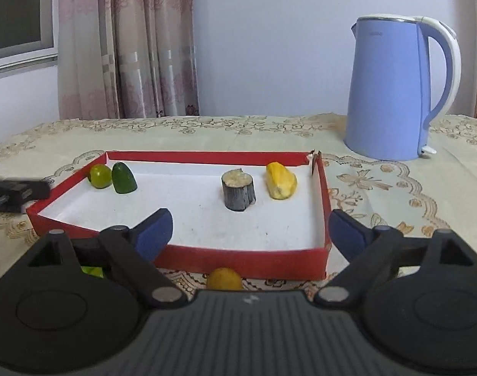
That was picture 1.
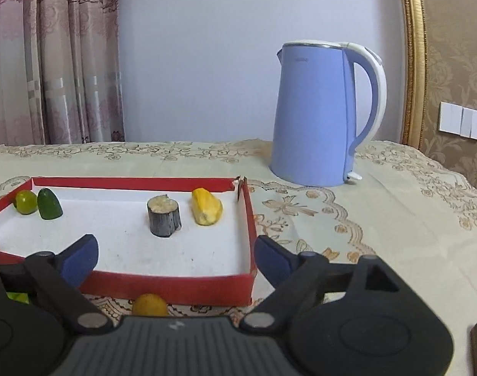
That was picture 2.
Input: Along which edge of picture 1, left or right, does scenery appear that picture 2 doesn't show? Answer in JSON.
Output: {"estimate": "left"}
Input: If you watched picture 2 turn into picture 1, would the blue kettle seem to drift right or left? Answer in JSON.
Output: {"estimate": "right"}
